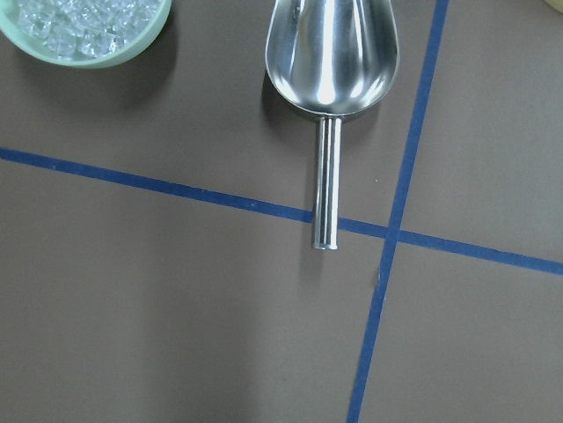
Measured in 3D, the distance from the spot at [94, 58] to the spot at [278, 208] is 180 mm.
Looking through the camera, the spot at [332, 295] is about 341 mm away.
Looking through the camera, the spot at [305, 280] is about 341 mm away.
